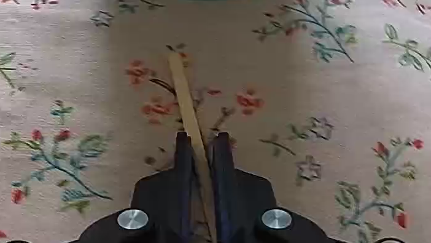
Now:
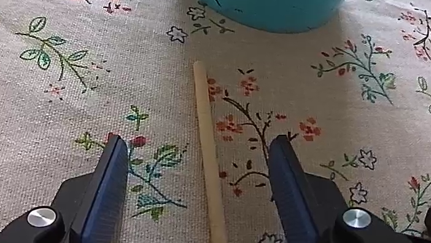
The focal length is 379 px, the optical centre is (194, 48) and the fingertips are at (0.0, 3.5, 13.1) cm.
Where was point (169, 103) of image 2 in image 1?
[93, 93]
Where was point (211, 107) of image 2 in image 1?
[137, 91]
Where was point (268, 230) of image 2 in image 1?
[199, 217]
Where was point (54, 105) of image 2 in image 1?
out of view
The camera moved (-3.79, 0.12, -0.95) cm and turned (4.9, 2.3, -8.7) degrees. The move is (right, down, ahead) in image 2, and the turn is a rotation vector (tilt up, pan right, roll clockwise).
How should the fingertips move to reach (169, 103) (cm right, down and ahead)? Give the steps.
In image 1: (93, 93)
Lens distortion: small
Without the rotation = (93, 93) rotated by (-4.9, -2.3, 8.7) degrees = (67, 109)
Parallax in x = 67 - 169 = -102 px
Pixels from centre = 67 - 194 = -127 px
Depth = (focal length · move right - pixels from centre · move ahead) / parallax = (379 · (-3.79) - (-127) · (-0.95)) / (-102) = (-1436.41 - 120.65) / (-102) = -1557.06 / (-102) = 15.3 cm
Right of the camera = (x - centre x) · depth / focal length = (169 - 194) · 15.3 / 379 = -1.0 cm
Down from the camera = (y - centre y) · depth / focal length = (103 - 48) · 15.3 / 379 = 2.2 cm
Offset = (right, down, depth) - fingertips = (-1.0, 2.2, 15.3) - (0.0, 3.5, 13.1) = (-1.0, -1.3, 2.2) cm
Is that point where the fingertips would close? no
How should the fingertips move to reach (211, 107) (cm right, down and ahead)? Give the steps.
In image 1: (137, 91)
Lens distortion: small
Without the rotation = (137, 91) rotated by (-4.9, -2.3, 8.7) degrees = (112, 114)
Parallax in x = 112 - 211 = -99 px
Pixels from centre = 112 - 194 = -82 px
Depth = (focal length · move right - pixels from centre · move ahead) / parallax = (379 · (-3.79) - (-82) · (-0.95)) / (-99) = (-1436.41 - 77.9) / (-99) = -1514.31 / (-99) = 15.3 cm
Right of the camera = (x - centre x) · depth / focal length = (211 - 194) · 15.3 / 379 = 0.7 cm
Down from the camera = (y - centre y) · depth / focal length = (107 - 48) · 15.3 / 379 = 2.4 cm
Offset = (right, down, depth) - fingertips = (0.7, 2.4, 15.3) - (0.0, 3.5, 13.1) = (0.7, -1.1, 2.2) cm
Is that point where the fingertips would close? no
